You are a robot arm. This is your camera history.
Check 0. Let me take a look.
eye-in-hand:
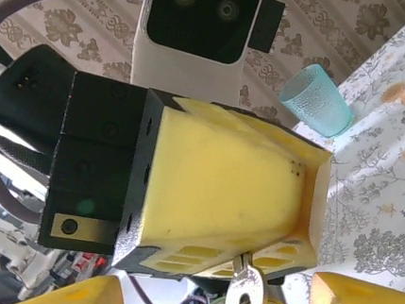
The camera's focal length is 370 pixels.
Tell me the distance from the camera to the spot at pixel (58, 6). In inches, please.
26.5
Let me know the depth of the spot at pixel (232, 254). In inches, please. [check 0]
3.5
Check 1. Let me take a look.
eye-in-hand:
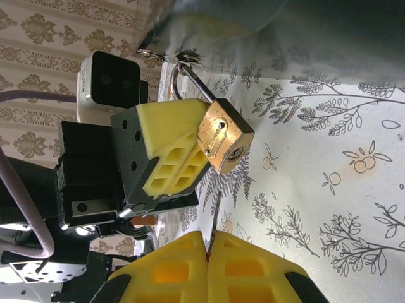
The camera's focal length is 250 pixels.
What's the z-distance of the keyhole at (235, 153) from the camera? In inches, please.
4.8
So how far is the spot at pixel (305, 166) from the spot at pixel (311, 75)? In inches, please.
1.7
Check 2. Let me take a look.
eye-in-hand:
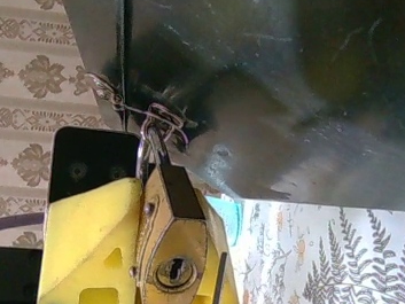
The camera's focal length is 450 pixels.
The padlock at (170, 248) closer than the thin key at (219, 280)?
yes
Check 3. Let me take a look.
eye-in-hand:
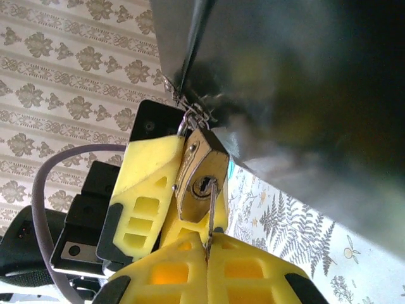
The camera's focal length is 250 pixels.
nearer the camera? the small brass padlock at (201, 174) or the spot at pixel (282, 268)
spot at pixel (282, 268)
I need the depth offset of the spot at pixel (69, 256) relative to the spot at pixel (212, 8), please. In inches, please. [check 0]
42.8
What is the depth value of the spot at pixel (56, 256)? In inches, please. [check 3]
5.5
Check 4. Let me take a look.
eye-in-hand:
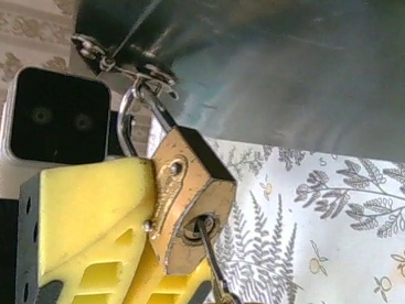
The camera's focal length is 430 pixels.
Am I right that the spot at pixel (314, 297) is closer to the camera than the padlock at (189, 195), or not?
no
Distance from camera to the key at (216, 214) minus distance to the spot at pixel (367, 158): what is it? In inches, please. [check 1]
4.8
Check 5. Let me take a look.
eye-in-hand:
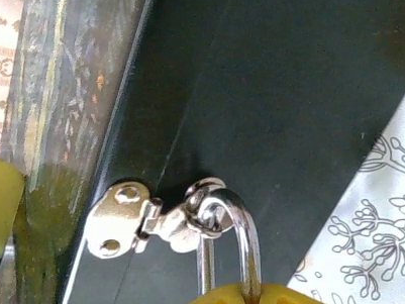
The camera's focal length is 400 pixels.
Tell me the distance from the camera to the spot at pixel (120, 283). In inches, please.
4.2
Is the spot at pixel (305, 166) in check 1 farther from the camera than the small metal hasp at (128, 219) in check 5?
yes
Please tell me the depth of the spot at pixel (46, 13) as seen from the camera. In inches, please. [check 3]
26.1
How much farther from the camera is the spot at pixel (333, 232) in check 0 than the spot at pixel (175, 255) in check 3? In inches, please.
13.9
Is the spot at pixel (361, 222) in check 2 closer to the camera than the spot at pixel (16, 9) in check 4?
yes
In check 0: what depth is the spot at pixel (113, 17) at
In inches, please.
26.9
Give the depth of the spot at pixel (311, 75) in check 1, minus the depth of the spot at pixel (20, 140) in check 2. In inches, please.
-23.6
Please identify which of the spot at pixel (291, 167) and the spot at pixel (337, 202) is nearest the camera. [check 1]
spot at pixel (337, 202)
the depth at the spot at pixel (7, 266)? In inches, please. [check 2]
6.6
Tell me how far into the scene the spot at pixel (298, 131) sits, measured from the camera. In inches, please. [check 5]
4.1
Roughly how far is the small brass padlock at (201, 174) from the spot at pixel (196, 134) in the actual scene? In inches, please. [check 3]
0.8
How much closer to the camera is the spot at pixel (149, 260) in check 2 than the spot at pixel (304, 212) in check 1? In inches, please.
1.0
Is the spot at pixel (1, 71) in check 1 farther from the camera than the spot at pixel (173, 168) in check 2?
yes
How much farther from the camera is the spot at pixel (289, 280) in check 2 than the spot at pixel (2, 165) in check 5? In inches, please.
8.1
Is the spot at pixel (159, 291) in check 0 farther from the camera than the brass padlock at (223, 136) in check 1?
yes
